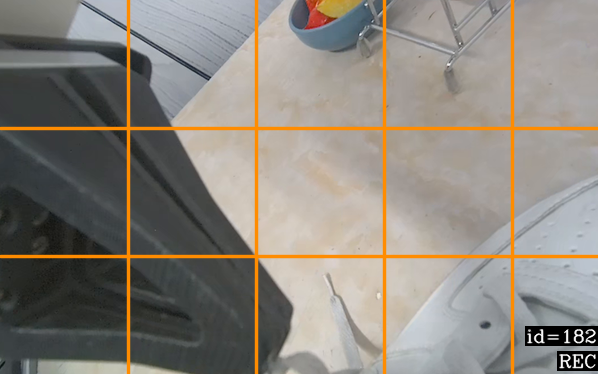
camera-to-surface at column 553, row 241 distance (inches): 6.2
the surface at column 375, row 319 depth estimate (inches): 9.2
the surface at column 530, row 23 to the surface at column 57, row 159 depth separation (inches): 8.6
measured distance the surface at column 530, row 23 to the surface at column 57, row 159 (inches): 12.9
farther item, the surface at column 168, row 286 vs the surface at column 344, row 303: surface at column 344, row 303
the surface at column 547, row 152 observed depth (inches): 9.0
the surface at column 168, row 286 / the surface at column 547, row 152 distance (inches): 9.2
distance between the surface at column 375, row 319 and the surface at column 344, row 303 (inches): 1.0
